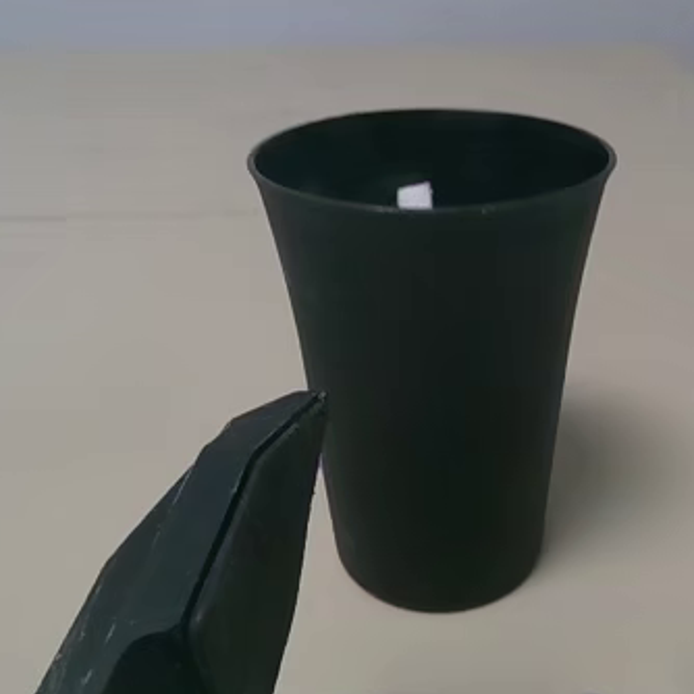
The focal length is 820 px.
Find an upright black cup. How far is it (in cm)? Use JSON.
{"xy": [429, 356], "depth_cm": 17.7}
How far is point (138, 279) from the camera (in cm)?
40.8
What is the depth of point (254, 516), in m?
0.094
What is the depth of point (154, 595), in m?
0.078
